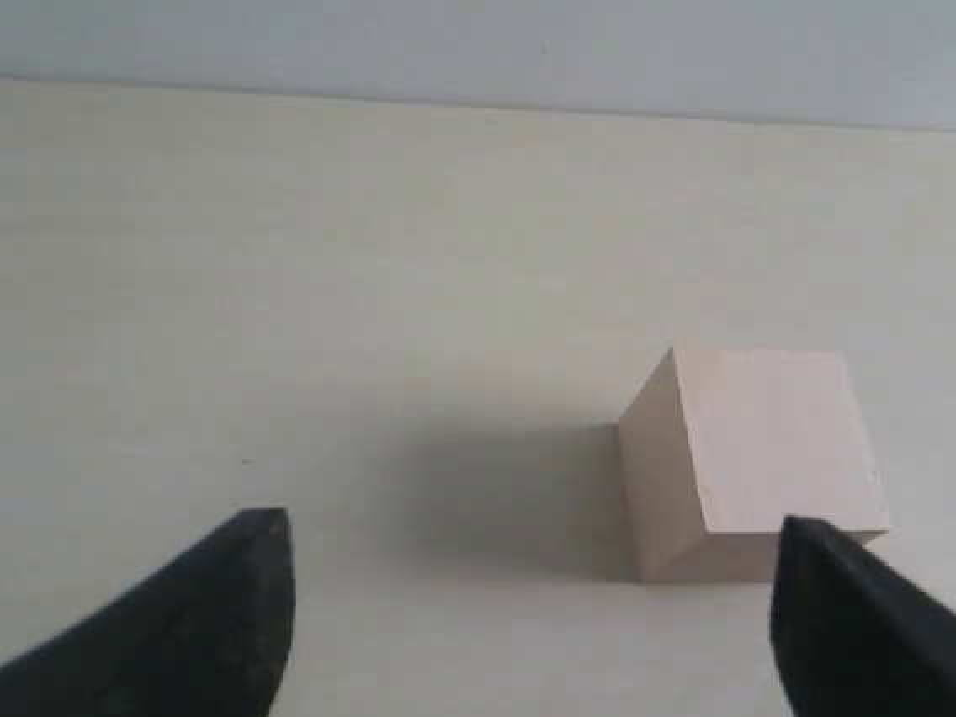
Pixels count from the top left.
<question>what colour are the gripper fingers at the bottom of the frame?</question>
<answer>black</answer>
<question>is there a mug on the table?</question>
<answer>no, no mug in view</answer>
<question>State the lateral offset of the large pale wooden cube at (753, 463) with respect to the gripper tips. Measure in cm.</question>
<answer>8.3 cm right</answer>
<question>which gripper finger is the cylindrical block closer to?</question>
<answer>The right one, but the block is box-shaped, not cylindrical</answer>
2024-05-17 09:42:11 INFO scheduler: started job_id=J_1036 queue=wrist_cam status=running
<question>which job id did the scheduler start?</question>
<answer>J_1036</answer>
